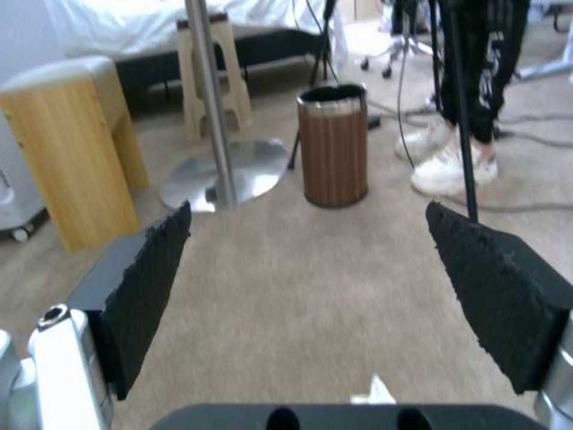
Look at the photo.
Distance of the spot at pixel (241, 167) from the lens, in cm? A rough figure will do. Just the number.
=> 129
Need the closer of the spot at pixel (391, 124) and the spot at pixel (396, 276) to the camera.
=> spot at pixel (396, 276)
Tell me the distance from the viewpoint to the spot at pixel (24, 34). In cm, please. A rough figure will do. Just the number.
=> 115
